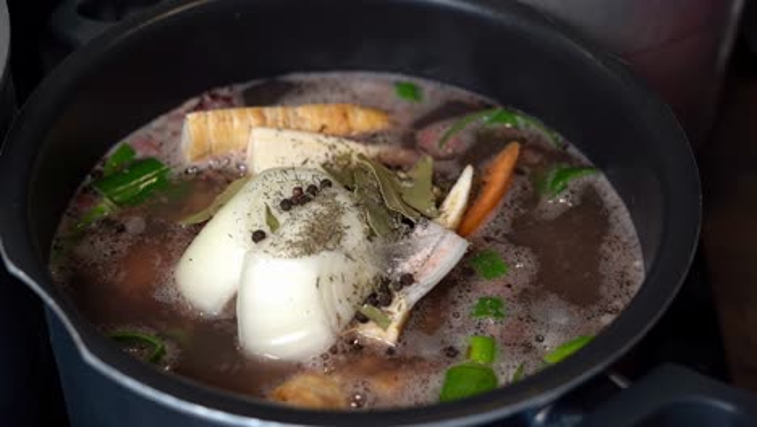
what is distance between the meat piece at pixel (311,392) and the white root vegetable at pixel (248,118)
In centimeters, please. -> ~16.6 centimetres
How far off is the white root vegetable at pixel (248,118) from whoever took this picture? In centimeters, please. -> ~80.4 centimetres
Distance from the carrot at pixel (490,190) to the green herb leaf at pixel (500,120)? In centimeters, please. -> ~6.0 centimetres
